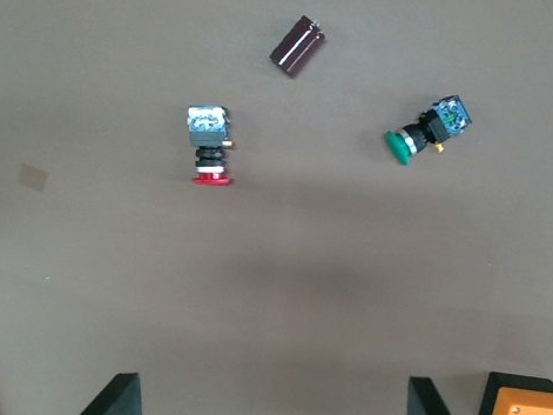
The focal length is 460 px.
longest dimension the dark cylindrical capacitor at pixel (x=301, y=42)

Probably 5.3 cm.

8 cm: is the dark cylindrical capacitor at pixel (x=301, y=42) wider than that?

no

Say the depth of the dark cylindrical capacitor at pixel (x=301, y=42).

Somewhere near 43.3 cm.

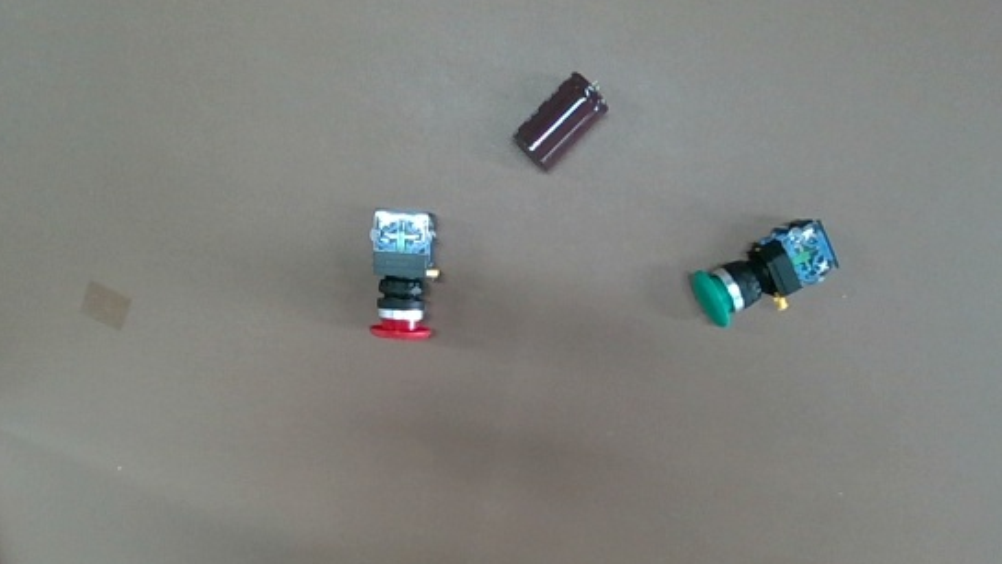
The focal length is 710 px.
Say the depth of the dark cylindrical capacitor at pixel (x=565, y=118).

Somewhere near 40.8 cm.

